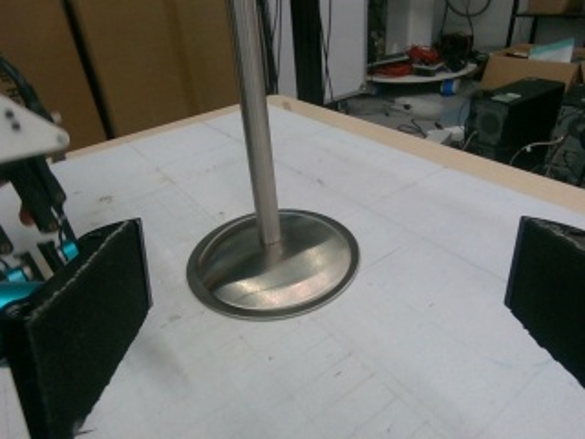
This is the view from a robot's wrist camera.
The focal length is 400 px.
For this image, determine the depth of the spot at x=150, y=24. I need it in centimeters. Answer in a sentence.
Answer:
The camera sees the spot at x=150, y=24 at a depth of 131.4 centimeters.
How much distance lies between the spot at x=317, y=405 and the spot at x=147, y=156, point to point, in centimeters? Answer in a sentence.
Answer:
A string stretched from the spot at x=317, y=405 to the spot at x=147, y=156 would measure 45.3 centimeters.
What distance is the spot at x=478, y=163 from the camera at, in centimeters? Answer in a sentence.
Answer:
Looking through the camera, the spot at x=478, y=163 is about 47.7 centimeters away.
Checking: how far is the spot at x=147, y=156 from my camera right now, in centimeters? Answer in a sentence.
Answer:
Along the camera's viewing axis, the spot at x=147, y=156 is 56.7 centimeters out.
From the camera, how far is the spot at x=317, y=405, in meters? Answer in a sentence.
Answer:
From the lens, the spot at x=317, y=405 is about 0.225 meters away.
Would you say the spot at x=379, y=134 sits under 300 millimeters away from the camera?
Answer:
No
